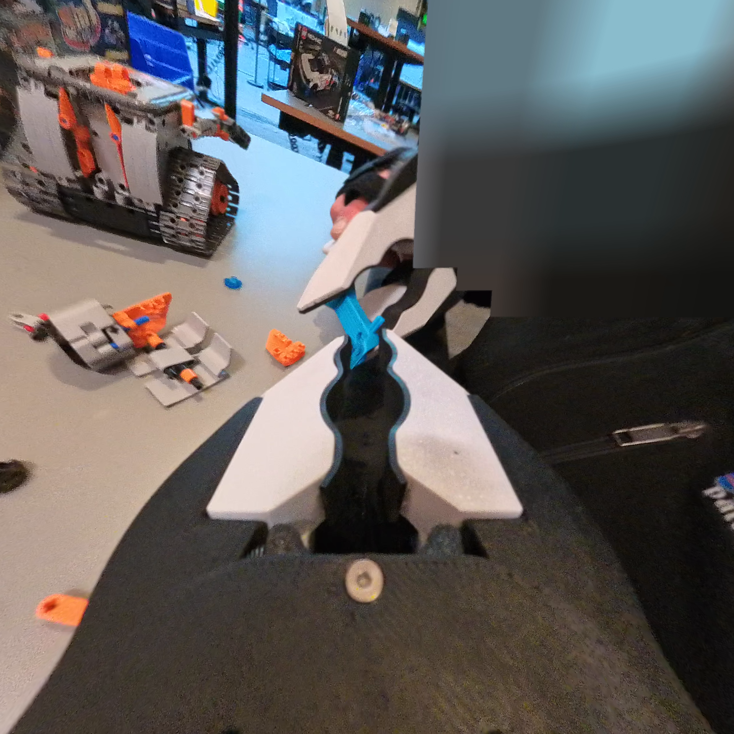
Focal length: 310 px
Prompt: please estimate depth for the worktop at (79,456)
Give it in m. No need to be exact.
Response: 0.17 meters

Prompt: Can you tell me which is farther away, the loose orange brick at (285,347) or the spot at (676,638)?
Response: The loose orange brick at (285,347)

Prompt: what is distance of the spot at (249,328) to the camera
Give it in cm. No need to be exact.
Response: 27 centimeters

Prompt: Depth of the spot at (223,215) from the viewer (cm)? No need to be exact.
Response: 37 centimeters

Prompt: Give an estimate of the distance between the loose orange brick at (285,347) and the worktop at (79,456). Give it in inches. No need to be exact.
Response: 6 inches

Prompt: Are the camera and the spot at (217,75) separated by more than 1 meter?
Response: Yes

